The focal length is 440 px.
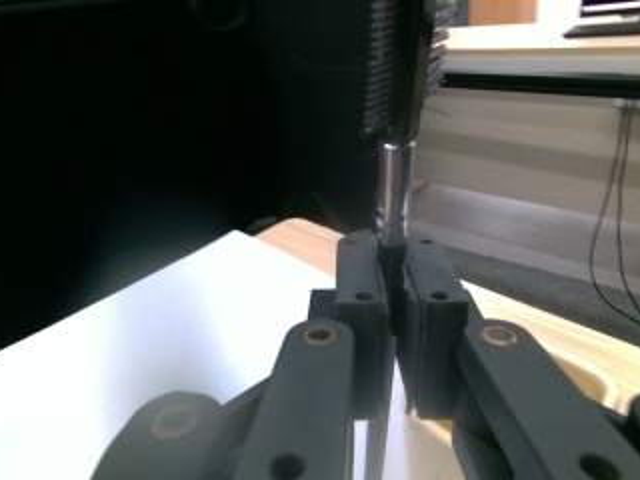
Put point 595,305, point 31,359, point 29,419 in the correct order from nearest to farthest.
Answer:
point 29,419, point 31,359, point 595,305

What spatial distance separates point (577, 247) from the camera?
1.426 m

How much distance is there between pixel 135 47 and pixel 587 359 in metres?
1.157

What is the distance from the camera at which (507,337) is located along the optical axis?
6.9 centimetres

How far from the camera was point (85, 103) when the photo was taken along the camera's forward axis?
103.7 centimetres

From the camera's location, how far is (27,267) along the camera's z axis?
103.9 cm

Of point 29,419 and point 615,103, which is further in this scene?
point 615,103

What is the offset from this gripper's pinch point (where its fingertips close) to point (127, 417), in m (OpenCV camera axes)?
(-0.174, 0.140, 0.256)

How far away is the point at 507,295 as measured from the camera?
143.4 centimetres

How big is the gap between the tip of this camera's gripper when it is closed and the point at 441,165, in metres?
1.551

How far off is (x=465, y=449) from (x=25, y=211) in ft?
3.799

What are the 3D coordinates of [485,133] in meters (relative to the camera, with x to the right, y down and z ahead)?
(0.545, -0.353, 1.397)

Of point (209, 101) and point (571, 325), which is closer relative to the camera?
point (571, 325)

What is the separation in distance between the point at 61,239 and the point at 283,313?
33.49 inches

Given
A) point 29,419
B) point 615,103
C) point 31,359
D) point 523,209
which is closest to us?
point 29,419

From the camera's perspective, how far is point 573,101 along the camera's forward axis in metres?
1.171

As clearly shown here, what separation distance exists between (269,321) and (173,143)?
3.001 ft

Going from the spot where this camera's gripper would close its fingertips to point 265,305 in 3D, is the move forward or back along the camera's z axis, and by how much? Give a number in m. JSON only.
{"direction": "forward", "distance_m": 0.357}

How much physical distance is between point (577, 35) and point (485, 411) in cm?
142.1

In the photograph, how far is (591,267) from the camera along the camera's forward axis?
141.0cm

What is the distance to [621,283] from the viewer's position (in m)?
1.347

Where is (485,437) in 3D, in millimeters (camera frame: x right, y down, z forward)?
(26, 32, 68)

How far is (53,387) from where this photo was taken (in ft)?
1.359

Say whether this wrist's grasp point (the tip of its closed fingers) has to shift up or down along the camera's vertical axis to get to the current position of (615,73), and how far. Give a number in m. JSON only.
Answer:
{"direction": "up", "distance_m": 0.331}

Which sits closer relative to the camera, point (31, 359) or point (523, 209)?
point (31, 359)

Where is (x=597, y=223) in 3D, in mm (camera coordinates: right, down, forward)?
(877, -54, 1316)

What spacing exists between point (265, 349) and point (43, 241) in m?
0.873
